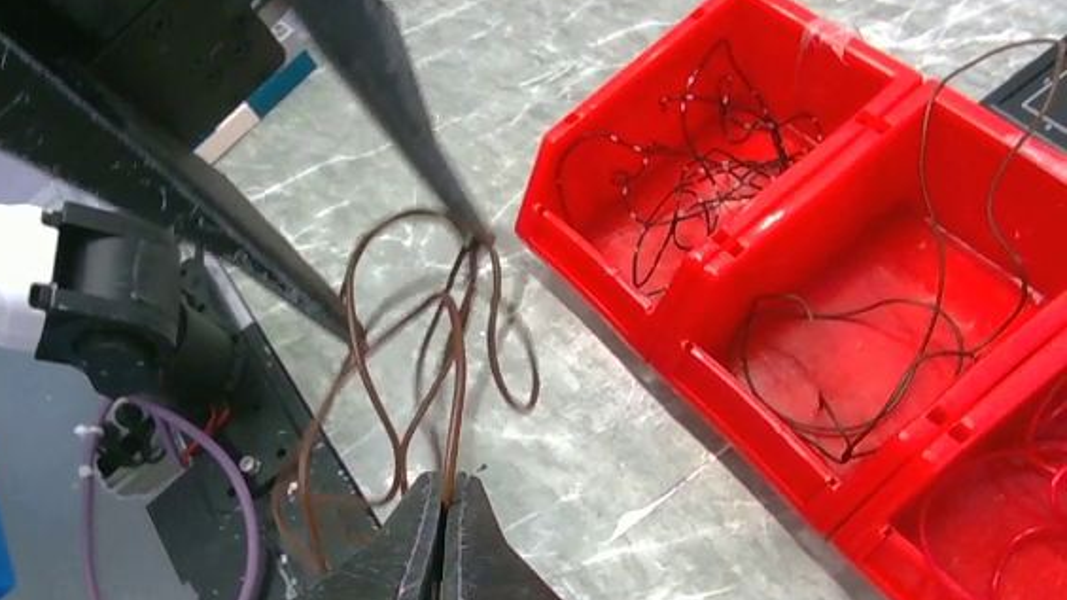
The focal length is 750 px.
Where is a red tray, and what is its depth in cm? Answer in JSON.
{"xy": [939, 578], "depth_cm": 29.9}
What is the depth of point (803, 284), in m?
0.402
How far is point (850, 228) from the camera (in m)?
0.387
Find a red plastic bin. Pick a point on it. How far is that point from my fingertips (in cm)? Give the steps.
Where the fingertips would meet: at (449, 492), depth ≈ 14.9 cm
Red plastic bin: at (808, 67), depth ≈ 39.0 cm
Forward = object depth − fingertip depth = 39.0 − 14.9 = 24.1 cm
Right of the fingertips ≈ 18.1 cm
Down from the fingertips ≈ -19.4 cm
Straight-line distance = √(forward² + right² + down²) = √(24.1² + 18.1² + (-19.4)²) = 35.8 cm
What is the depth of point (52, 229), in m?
0.382
